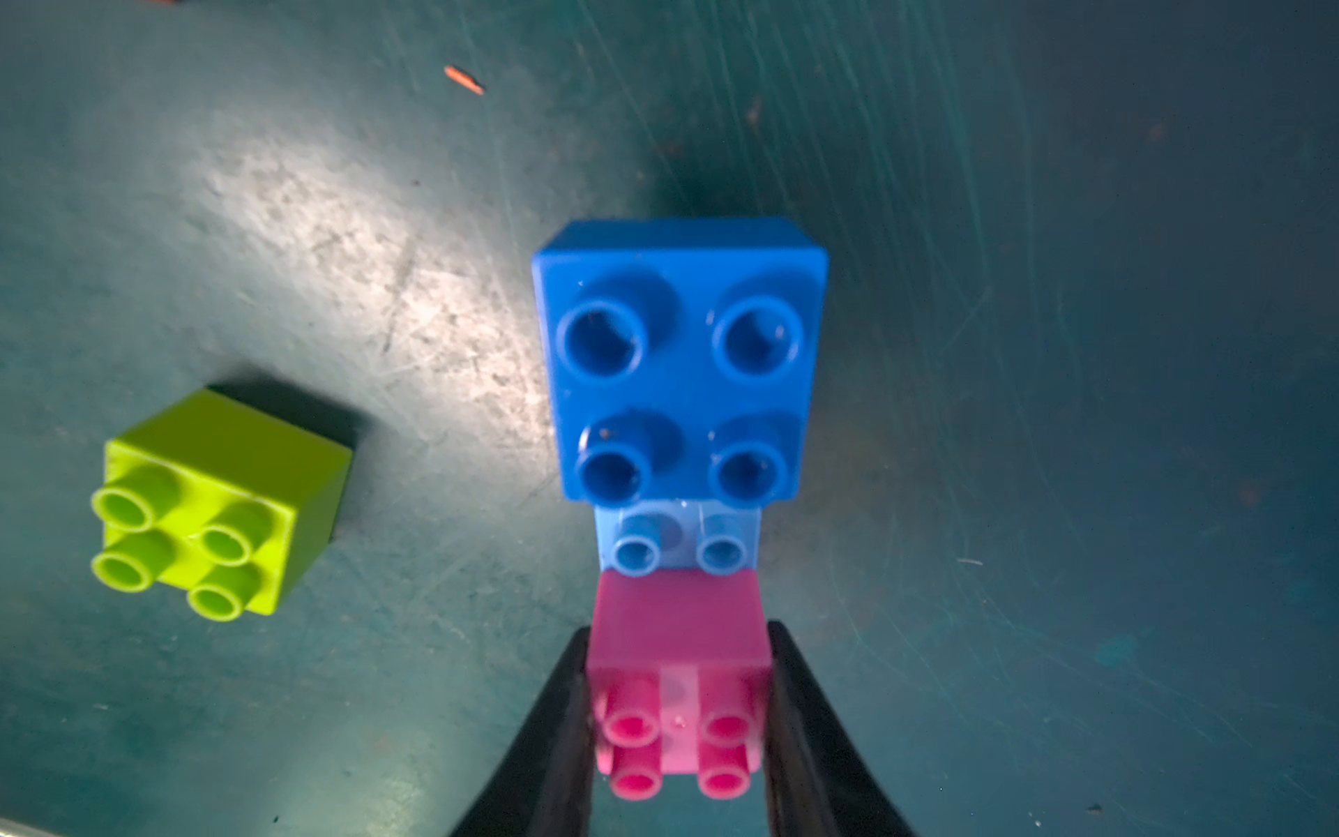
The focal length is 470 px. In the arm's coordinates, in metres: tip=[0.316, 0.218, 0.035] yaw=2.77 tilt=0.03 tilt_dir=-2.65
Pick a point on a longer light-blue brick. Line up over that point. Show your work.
Longer light-blue brick: at (678, 538)
Going straight down, the gripper lands at: (690, 678)
Offset right in the image ≈ -0.003 m
Offset up in the image ≈ 0.030 m
Image right, in the arm's axes = (cos(yaw), sin(yaw)) = (cos(2.77), sin(2.77)) = (-0.932, 0.363)
Image up, in the arm's axes = (-sin(yaw), cos(yaw)) = (-0.363, -0.932)
Move = offset right · image right + offset up · image up = -0.003 · (-0.932, 0.363) + 0.030 · (-0.363, -0.932) = (-0.008, -0.029) m
Goal = tip + move = (0.316, 0.218) + (-0.008, -0.029) = (0.308, 0.189) m
Length of the move = √((-0.008)² + (-0.029)²) = 0.030 m
Lined up to begin with (within 0.02 m)? 0.030 ≥ 0.02, so no
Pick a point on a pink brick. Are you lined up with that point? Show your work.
Pink brick: at (678, 622)
Going straight down, the gripper lands at: (690, 678)
Offset right in the image ≈ -0.003 m
Offset up in the image ≈ 0.021 m
Image right, in the arm's axes = (cos(yaw), sin(yaw)) = (cos(2.77), sin(2.77)) = (-0.932, 0.363)
Image up, in the arm's axes = (-sin(yaw), cos(yaw)) = (-0.363, -0.932)
Move = offset right · image right + offset up · image up = -0.003 · (-0.932, 0.363) + 0.021 · (-0.363, -0.932) = (-0.005, -0.021) m
Goal = tip + move = (0.316, 0.218) + (-0.005, -0.021) = (0.311, 0.197) m
Length of the move = √((-0.005)² + (-0.021)²) = 0.022 m
Lined up (within 0.02 m)? 0.022 ≥ 0.02, so no
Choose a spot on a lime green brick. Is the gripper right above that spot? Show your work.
Lime green brick: at (217, 500)
Going straight down, the gripper lands at: (690, 678)
Offset right in the image ≈ -0.088 m
Offset up in the image ≈ 0.034 m
Image right, in the arm's axes = (cos(yaw), sin(yaw)) = (cos(2.77), sin(2.77)) = (-0.932, 0.363)
Image up, in the arm's axes = (-sin(yaw), cos(yaw)) = (-0.363, -0.932)
Move = offset right · image right + offset up · image up = -0.088 · (-0.932, 0.363) + 0.034 · (-0.363, -0.932) = (0.070, -0.064) m
Goal = tip + move = (0.316, 0.218) + (0.070, -0.064) = (0.386, 0.154) m
Length of the move = √(0.070² + (-0.064)²) = 0.095 m
Lined up (within 0.02 m)? 0.095 ≥ 0.02, so no
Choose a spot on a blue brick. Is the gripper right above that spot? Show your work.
Blue brick: at (681, 364)
Going straight down, the gripper lands at: (690, 678)
Offset right in the image ≈ -0.003 m
Offset up in the image ≈ 0.065 m
Image right, in the arm's axes = (cos(yaw), sin(yaw)) = (cos(2.77), sin(2.77)) = (-0.932, 0.363)
Image up, in the arm's axes = (-sin(yaw), cos(yaw)) = (-0.363, -0.932)
Move = offset right · image right + offset up · image up = -0.003 · (-0.932, 0.363) + 0.065 · (-0.363, -0.932) = (-0.021, -0.062) m
Goal = tip + move = (0.316, 0.218) + (-0.021, -0.062) = (0.295, 0.156) m
Length of the move = √((-0.021)² + (-0.062)²) = 0.065 m
Lined up (within 0.02 m)? 0.065 ≥ 0.02, so no
